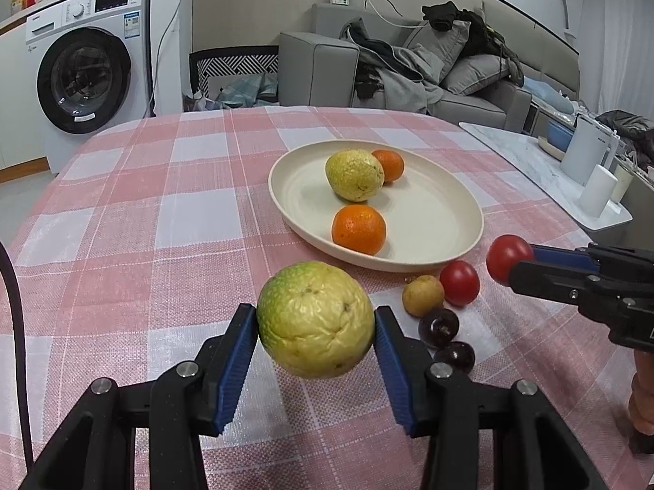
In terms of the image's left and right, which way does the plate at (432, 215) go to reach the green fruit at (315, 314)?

Left.

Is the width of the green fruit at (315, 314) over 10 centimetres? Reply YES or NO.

NO.

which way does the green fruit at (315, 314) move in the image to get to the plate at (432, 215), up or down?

Up.

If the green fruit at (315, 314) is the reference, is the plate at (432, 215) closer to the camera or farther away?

Farther.

